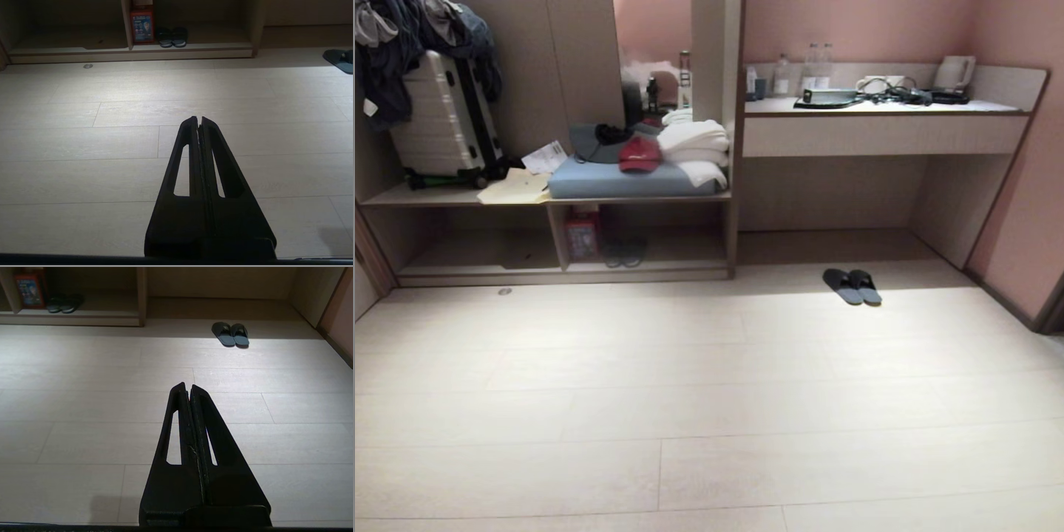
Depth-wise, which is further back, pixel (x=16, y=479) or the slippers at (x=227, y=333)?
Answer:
the slippers at (x=227, y=333)
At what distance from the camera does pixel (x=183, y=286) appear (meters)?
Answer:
1.93 m
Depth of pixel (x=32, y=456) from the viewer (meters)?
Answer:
0.83 m
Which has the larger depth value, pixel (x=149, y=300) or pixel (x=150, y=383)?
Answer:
pixel (x=149, y=300)
